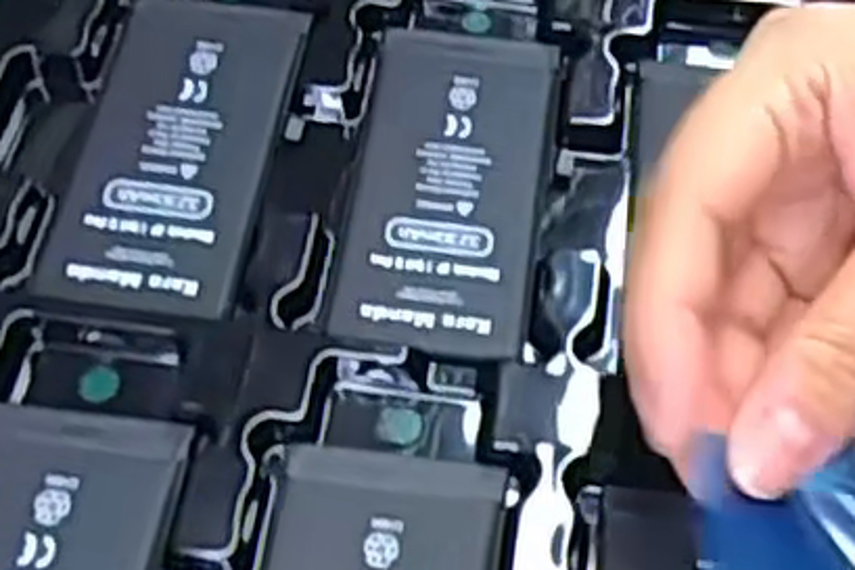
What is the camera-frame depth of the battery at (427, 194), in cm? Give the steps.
Opposite edges: (465, 37), (421, 350)
Actual size across the line of sight ≈ 7.3 cm
Apparent size = sqrt((465 - 421)^2 + (350 - 37)^2) = 316 px
Focal length ≈ 1350 px
Distance from the camera = focal length * actual size / apparent size = 1350 * 7.3 / 316 = 31.2 cm
